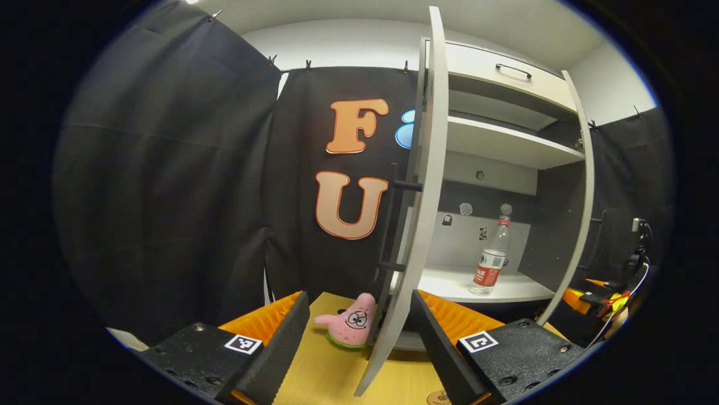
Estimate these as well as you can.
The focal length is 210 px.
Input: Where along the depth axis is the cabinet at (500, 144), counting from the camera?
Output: Approximately 47.0 centimetres.
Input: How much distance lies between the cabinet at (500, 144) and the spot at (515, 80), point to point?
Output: That's roughly 22.8 centimetres.
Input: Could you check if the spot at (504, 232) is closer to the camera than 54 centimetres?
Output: yes
